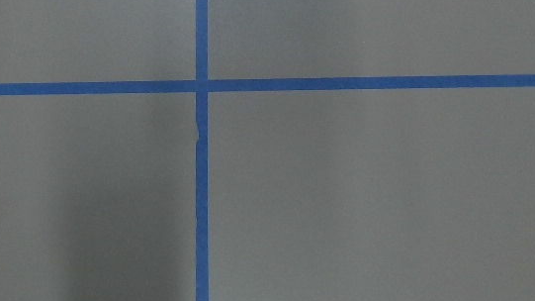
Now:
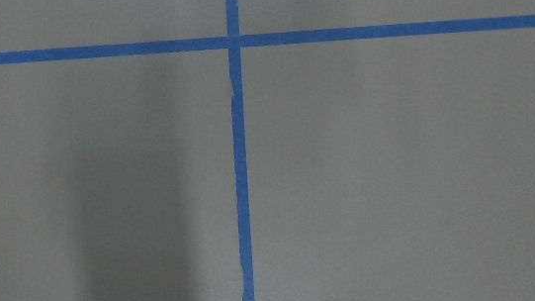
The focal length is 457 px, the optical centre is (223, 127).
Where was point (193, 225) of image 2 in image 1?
[150, 270]
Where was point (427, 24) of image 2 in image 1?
[393, 79]
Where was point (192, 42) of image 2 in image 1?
[160, 84]
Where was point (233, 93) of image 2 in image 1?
[199, 137]
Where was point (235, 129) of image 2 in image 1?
[199, 173]
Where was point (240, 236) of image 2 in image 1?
[197, 284]
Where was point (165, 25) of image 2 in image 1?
[135, 66]
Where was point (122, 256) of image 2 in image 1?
[74, 300]
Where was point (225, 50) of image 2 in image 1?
[193, 94]
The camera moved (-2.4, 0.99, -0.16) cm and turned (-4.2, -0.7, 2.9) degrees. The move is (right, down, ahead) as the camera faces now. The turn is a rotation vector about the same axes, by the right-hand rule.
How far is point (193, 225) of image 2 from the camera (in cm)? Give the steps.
Match in image 1: (150, 270)
Lens distortion: small
Without the rotation = (150, 270) rotated by (4.2, 0.7, -2.9) degrees = (163, 237)
Parallax in x = 163 − 193 = -30 px
Pixels from centre = 163 − 223 = -60 px
Depth = (focal length × move right − pixels from centre × move ahead) / parallax = (457 × (-2.4) − (-60) × (-0.16)) / (-30) = (-1096.8 − 9.6) / (-30) = -1106.4 / (-30) = 36.9 cm
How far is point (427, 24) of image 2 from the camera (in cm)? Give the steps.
Match in image 1: (393, 79)
Lens distortion: small
Without the rotation = (393, 79) rotated by (4.2, 0.7, -2.9) degrees = (398, 36)
Parallax in x = 398 − 427 = -29 px
Pixels from centre = 398 − 223 = 175 px
Depth = (focal length × move right − pixels from centre × move ahead) / parallax = (457 × (-2.4) − 175 × (-0.16)) / (-29) = (-1096.8 − (-28)) / (-29) = -1068.8 / (-29) = 36.9 cm
